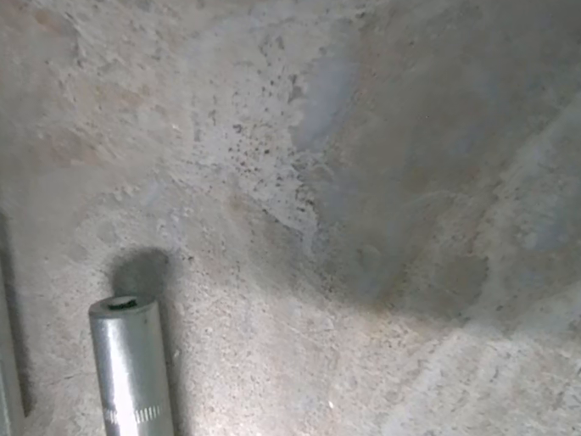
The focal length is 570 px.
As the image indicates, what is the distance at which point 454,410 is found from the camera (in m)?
0.14

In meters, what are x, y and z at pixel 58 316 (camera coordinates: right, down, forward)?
(-0.059, 0.024, 0.137)

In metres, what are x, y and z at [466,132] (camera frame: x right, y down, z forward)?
(0.036, -0.016, 0.132)

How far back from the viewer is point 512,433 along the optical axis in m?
0.14

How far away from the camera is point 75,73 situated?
0.13 meters

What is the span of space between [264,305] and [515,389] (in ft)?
0.20

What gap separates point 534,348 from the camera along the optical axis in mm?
138

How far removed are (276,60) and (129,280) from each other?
0.06 meters

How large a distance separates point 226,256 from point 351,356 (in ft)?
0.12

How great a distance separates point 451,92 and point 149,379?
3.47 inches

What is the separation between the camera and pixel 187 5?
0.13 meters

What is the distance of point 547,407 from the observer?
14.0cm

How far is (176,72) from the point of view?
0.13 m

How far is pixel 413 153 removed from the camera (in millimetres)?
132

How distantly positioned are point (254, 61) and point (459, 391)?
0.09 m

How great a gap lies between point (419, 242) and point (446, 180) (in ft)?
0.04

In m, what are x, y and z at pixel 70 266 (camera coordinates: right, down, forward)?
(-0.055, 0.011, 0.135)

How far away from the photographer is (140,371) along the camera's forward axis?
4.90 inches
